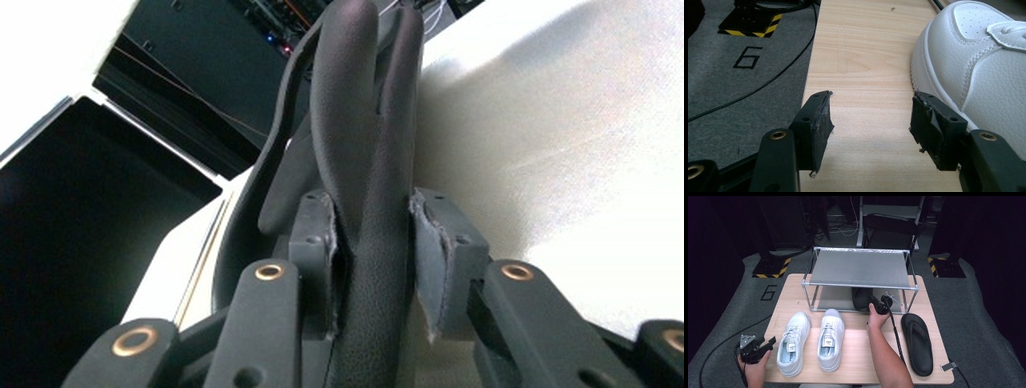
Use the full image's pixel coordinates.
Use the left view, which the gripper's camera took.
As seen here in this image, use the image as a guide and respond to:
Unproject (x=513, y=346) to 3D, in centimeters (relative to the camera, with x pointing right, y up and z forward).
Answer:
(2.7, -2.4, 5.5)

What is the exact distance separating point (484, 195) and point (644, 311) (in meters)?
0.073

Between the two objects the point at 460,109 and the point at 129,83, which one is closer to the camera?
the point at 460,109

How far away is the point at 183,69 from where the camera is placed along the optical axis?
135.7cm

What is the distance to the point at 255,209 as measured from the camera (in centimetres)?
17.4

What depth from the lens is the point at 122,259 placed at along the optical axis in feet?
4.211

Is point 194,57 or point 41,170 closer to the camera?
point 41,170

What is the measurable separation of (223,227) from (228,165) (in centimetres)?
124.0

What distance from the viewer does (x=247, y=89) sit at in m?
1.533

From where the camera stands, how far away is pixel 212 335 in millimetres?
66

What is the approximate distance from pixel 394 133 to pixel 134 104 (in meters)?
1.481

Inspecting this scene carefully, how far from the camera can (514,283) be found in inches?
2.57

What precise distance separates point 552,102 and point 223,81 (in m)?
1.487

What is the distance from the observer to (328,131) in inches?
4.40

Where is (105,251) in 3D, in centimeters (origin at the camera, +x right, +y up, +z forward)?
(-85.0, -20.8, 125.5)

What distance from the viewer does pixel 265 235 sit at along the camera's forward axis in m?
0.169

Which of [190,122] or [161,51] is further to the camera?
[190,122]
